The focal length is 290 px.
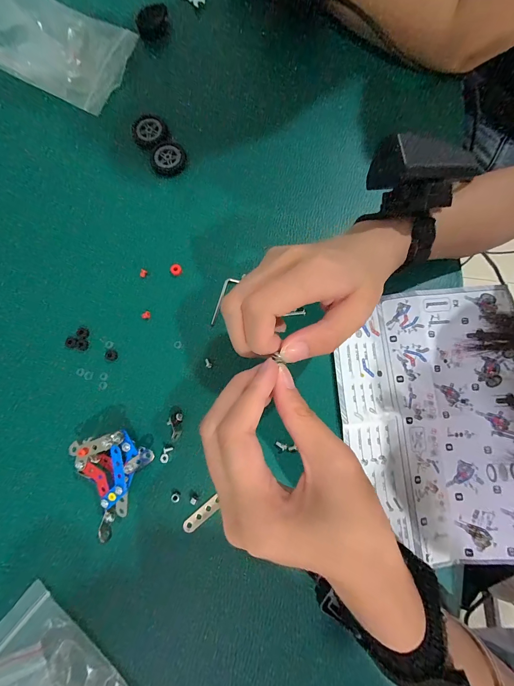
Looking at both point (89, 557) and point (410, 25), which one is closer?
point (89, 557)

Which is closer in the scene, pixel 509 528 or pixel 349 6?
pixel 509 528

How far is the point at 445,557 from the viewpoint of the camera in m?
0.232

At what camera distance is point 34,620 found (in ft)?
0.722

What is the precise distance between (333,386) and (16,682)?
32.7 centimetres

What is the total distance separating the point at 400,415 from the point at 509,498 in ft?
0.356

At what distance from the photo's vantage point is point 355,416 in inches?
9.89

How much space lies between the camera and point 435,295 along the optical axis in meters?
0.270

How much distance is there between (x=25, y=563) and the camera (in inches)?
9.44

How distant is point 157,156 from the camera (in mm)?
303

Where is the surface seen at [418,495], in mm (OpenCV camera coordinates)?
(134, 126, 239)

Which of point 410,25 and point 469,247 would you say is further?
point 410,25

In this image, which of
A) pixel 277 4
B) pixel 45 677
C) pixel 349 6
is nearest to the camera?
pixel 45 677

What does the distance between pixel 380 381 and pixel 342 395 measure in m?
0.038

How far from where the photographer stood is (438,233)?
274mm

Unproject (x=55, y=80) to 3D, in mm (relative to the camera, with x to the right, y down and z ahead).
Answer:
(-219, -286, 314)

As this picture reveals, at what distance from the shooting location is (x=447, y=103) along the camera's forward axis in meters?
0.393

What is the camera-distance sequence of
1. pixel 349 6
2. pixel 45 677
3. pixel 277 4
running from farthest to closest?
pixel 277 4 > pixel 349 6 > pixel 45 677

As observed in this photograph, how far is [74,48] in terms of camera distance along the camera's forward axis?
1.027 feet

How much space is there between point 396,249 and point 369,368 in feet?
0.349

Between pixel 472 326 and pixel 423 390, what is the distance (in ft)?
0.253

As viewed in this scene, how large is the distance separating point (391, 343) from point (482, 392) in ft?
0.294

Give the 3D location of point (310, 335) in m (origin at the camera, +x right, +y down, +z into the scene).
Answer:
(0.029, -0.004, 0.156)
